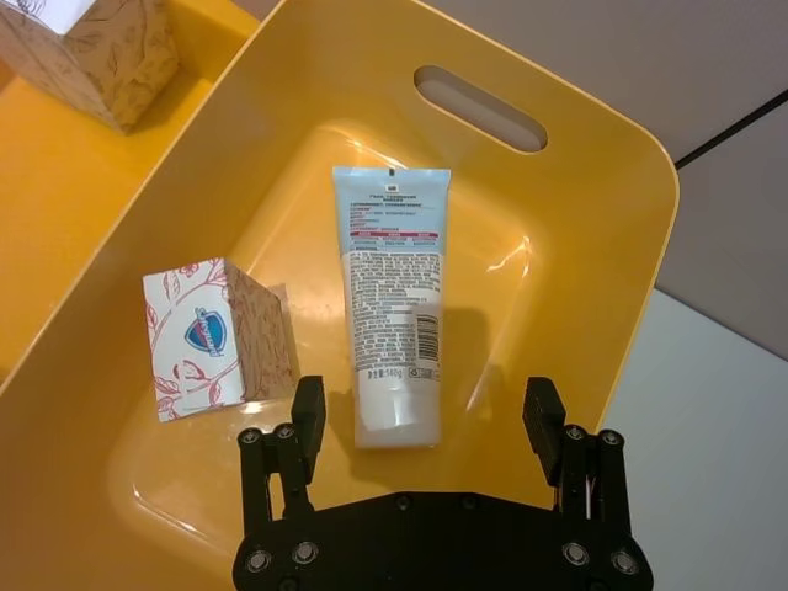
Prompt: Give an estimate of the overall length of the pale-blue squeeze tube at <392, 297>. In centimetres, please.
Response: Estimated 14.7 centimetres.

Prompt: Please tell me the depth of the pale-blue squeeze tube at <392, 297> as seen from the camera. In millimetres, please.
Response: The camera is 258 millimetres from the pale-blue squeeze tube at <392, 297>.

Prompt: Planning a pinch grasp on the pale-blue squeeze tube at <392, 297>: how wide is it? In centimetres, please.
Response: The pale-blue squeeze tube at <392, 297>: about 5.0 centimetres.

